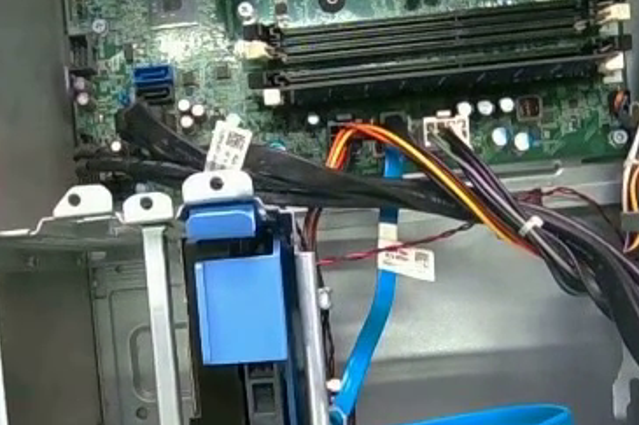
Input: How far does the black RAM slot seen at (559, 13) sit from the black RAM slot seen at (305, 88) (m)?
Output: 0.115
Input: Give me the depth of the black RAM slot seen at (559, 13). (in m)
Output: 0.296
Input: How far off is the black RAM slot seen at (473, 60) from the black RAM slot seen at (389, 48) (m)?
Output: 0.036
